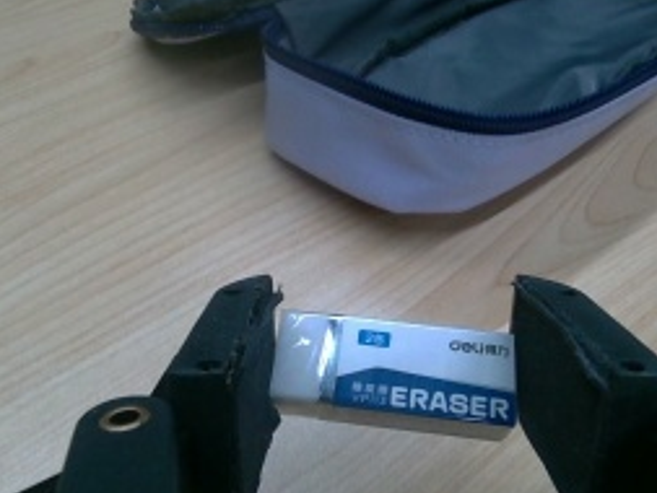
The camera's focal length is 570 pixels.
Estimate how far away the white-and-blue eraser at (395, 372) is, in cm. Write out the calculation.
True span ≈ 1.7 cm
Opposite edges: (389, 427), (401, 323)
Span in the image = √((401 - 389)² + (427 - 323)²) = 105 px
Depth = focal length × true span / span in the image = 570 × 1.7 / 105 = 9.2 cm
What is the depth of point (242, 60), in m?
0.26
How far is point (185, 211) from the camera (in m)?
0.20
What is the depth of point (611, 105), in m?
0.17
